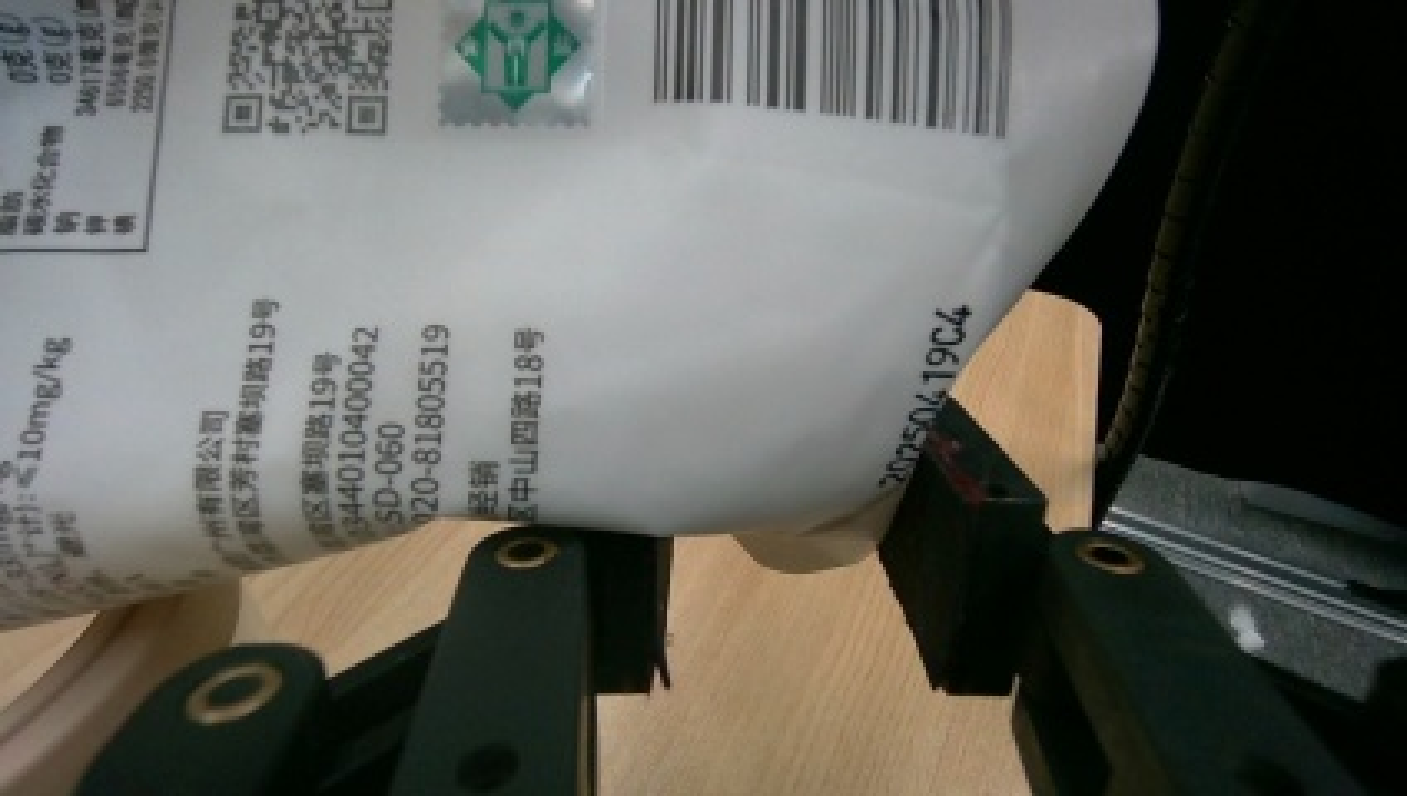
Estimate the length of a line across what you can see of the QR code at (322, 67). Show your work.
Real size ~ 1.3 cm
Opposite edges: (230, 67), (389, 67)
Size in pixels = 389 - 230 = 159 px
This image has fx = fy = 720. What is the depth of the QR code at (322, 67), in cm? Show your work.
Distance = focal length * real size / size in pixels = 720 * 1.3 / 159 = 5.9 cm
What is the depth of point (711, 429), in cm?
6.2
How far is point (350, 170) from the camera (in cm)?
5.9
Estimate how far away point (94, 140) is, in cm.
5.9
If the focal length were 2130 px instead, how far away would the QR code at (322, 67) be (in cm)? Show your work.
Distance = focal length * real size / size in pixels = 2130 * 1.3 / 159 = 17.4 cm
